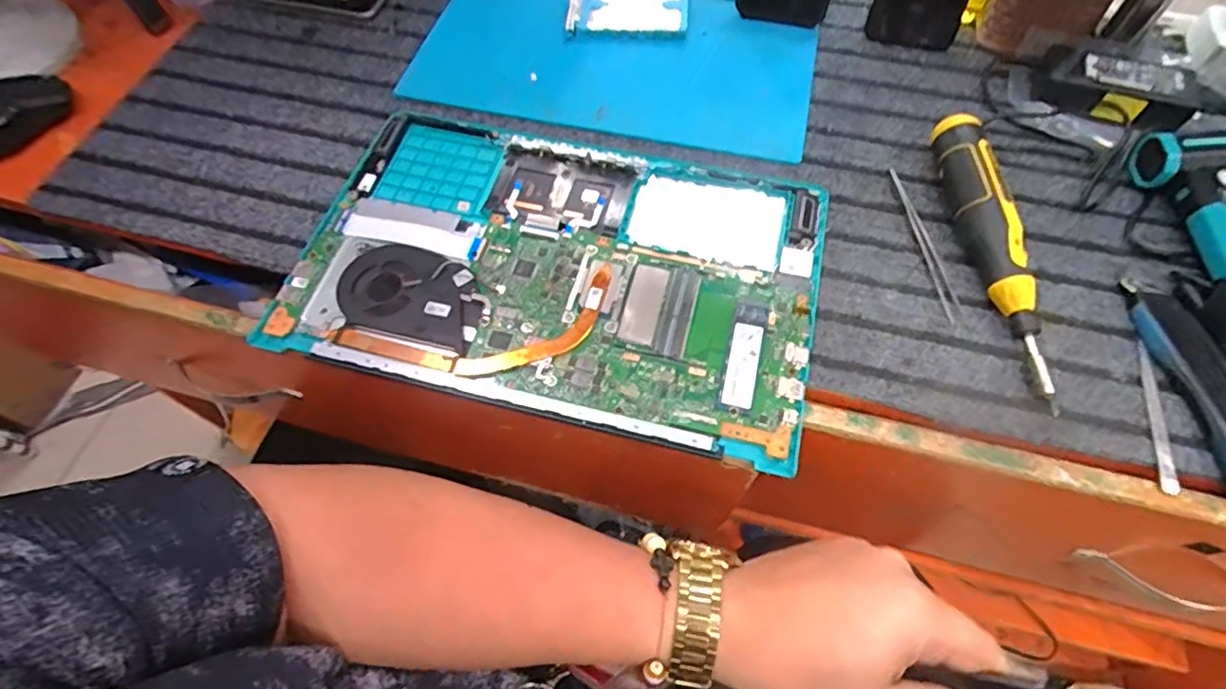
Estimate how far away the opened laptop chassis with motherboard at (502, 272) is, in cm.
42.7
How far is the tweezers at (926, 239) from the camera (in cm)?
43.7
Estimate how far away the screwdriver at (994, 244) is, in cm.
41.1
